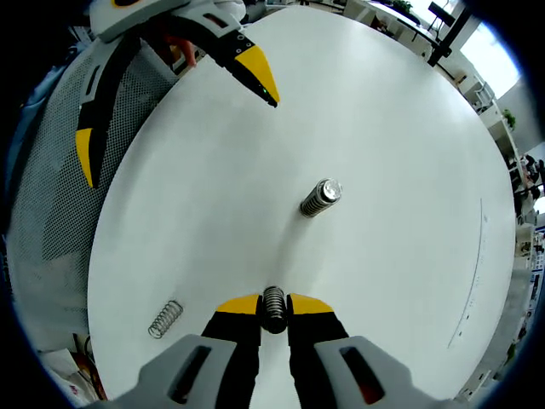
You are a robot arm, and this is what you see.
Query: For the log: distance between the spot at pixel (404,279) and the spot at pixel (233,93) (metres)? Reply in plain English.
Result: The distance from the spot at pixel (404,279) to the spot at pixel (233,93) is 0.285 m.
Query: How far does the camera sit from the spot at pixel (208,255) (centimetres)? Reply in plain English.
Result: The spot at pixel (208,255) lies at roughly 14.4 cm from the camera.
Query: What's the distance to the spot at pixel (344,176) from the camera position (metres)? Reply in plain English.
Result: The spot at pixel (344,176) appears at a camera distance of 0.162 m.
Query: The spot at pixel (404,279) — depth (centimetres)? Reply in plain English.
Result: The distance between the lens and the spot at pixel (404,279) is 14.8 cm.
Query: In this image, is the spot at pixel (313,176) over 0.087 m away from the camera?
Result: Yes.
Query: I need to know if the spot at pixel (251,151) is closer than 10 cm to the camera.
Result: No.
